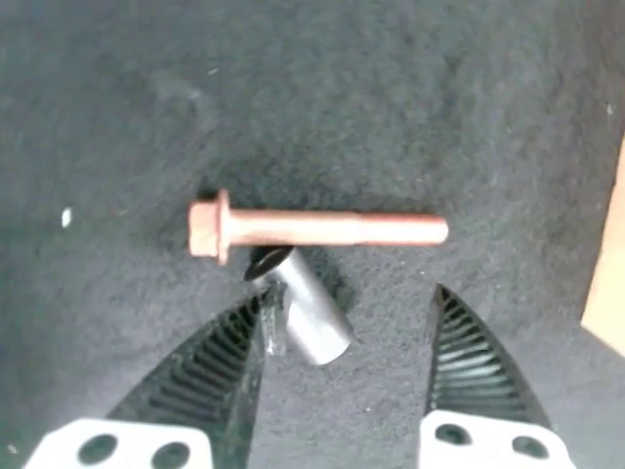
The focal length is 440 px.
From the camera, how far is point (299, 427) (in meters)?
0.172

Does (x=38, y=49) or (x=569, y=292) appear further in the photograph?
(x=569, y=292)

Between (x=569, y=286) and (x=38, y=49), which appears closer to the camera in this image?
(x=38, y=49)

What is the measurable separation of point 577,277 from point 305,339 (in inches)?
4.54

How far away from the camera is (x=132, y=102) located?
0.421ft

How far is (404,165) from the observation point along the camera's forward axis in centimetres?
15.0

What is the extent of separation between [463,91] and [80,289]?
0.139 m

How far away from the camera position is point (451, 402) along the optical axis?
0.087 m

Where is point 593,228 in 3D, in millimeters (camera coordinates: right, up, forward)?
(112, 0, 175)

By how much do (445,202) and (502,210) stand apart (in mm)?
23

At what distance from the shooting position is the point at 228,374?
96mm

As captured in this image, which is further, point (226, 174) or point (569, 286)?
point (569, 286)

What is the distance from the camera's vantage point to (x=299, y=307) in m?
0.144

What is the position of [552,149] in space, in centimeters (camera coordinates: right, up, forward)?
(8.8, 2.8, 16.0)

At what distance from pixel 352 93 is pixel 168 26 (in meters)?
0.057

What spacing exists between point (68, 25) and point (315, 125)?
0.073 metres

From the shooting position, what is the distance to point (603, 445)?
0.210 m

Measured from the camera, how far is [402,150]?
148 millimetres

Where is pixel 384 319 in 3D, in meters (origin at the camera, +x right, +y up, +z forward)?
(0.029, -0.034, 0.166)

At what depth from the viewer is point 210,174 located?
0.138 metres

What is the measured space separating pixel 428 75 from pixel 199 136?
0.075 m
